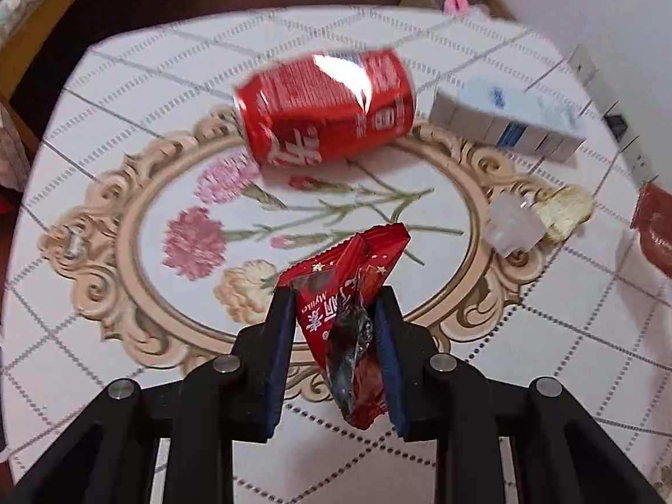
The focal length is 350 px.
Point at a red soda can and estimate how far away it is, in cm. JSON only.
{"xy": [327, 108], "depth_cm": 19.8}
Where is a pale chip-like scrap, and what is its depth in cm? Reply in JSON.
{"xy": [565, 211], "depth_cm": 22.4}
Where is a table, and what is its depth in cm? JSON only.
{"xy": [111, 113], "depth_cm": 25.7}
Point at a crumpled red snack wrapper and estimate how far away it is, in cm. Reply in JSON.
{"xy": [350, 309], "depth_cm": 10.3}
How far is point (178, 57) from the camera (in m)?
0.289
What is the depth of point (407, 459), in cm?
15.7
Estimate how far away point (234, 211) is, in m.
0.222
